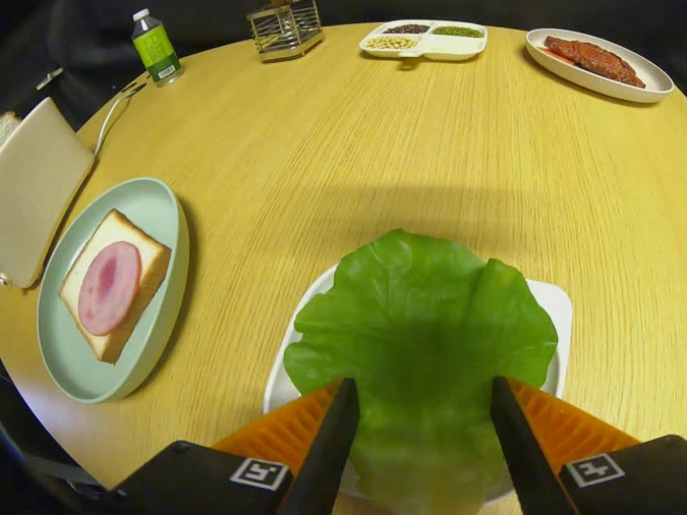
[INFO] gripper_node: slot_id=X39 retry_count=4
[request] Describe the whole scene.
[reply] A gripper with orange and black fingers is at a large green leaf over a white dish on a light wooden table. To the left, a slice of bread topped with a round pink slice sits on a pale green plate, beside a white appliance. Along the far side are a small bottle with a green label, a metal rack, a divided white dish of small foods and a white plate of reddish-brown food.
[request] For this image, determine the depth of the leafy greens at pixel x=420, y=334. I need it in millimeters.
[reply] about 148 millimetres
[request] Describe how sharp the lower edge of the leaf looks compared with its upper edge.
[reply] Blurrier at the bottom
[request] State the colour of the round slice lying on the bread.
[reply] The round slice is pink.
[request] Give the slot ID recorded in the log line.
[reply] X39
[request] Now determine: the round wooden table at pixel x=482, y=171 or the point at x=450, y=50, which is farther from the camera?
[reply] the point at x=450, y=50
